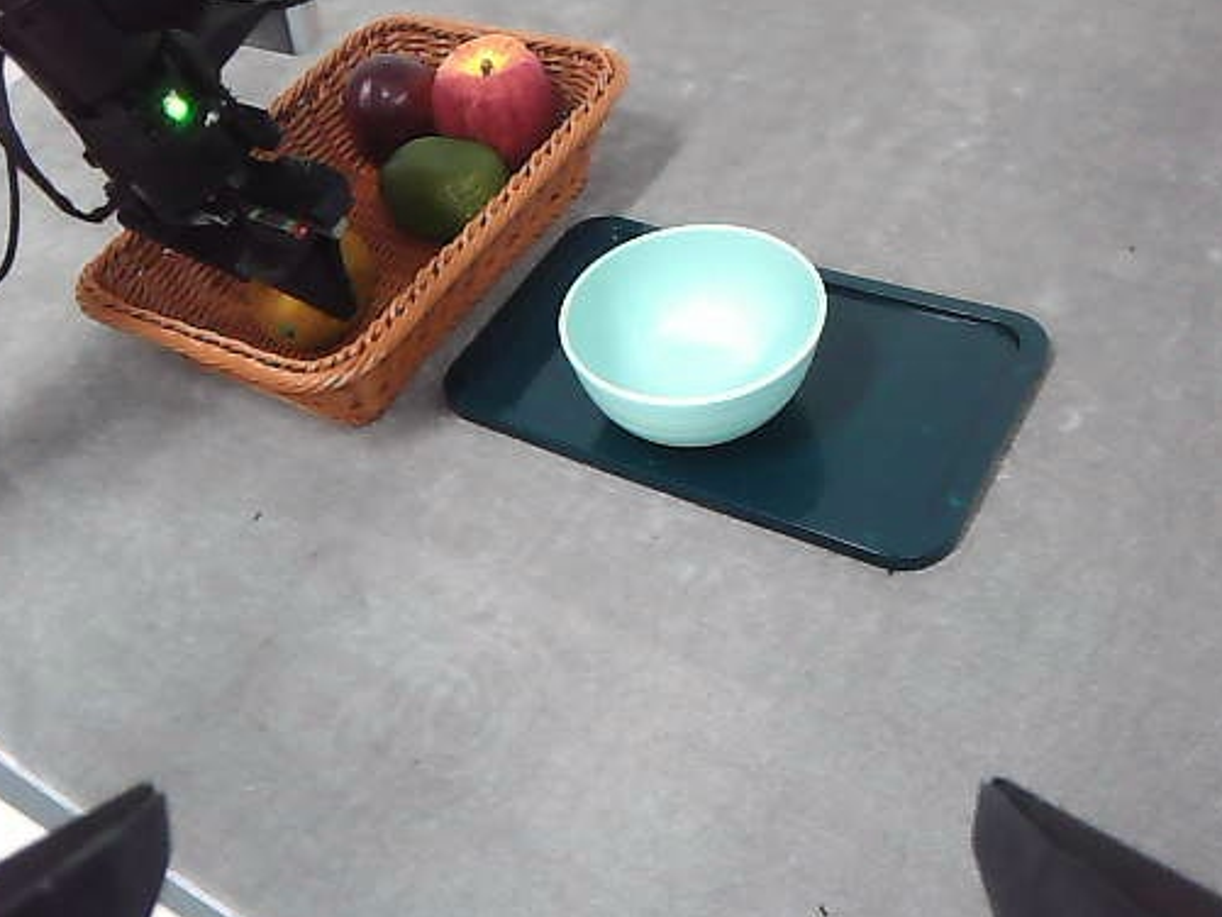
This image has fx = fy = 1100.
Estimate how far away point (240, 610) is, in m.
0.506
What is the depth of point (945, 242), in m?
0.584
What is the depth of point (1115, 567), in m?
0.451
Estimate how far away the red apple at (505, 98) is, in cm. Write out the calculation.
Physical size ~ 7.0 cm
Edges: (441, 68), (555, 123)
Size in pixels = sqrt((555 - 441)**2 + (123 - 68)**2) = 127 px
Distance from the camera = focal length * physical size / size in pixels = 1100 * 7.0 / 127 = 60.6 cm
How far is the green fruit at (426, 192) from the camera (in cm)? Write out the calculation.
Physical size ~ 6.2 cm
Edges: (396, 223), (477, 142)
Size in pixels = sqrt((477 - 396)**2 + (223 - 142)**2) = 115 px
Distance from the camera = focal length * physical size / size in pixels = 1100 * 6.2 / 115 = 59.3 cm
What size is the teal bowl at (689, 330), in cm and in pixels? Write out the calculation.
Physical size ~ 11.4 cm
Edges: (562, 335), (818, 335)
Size in pixels = 818 - 562 = 256 px
